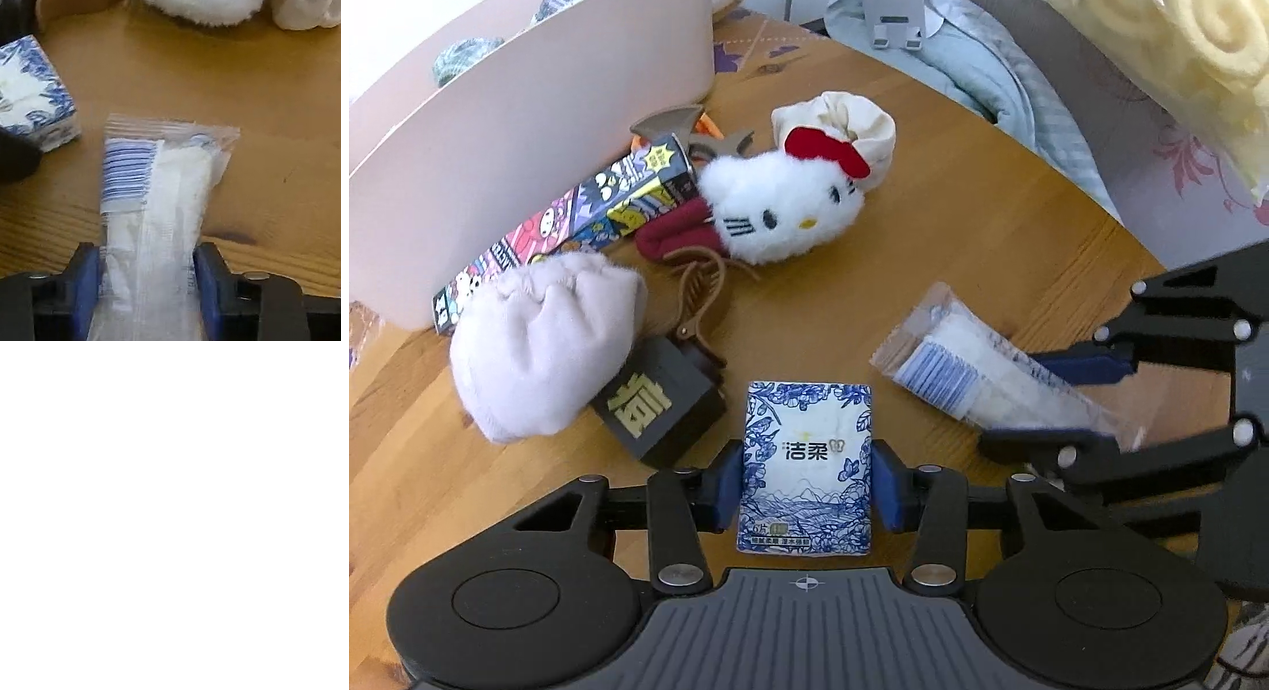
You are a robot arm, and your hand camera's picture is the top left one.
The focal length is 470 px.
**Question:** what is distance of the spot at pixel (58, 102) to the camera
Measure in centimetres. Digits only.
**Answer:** 17.6

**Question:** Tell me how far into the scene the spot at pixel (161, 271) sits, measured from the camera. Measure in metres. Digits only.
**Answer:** 0.133

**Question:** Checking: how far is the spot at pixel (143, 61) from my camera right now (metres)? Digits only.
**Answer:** 0.243

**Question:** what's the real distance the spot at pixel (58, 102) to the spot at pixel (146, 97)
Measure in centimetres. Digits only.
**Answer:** 6.6

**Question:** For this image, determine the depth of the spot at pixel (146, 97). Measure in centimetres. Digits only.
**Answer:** 23.3

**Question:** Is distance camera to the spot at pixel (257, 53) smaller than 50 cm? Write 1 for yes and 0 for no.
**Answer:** 1

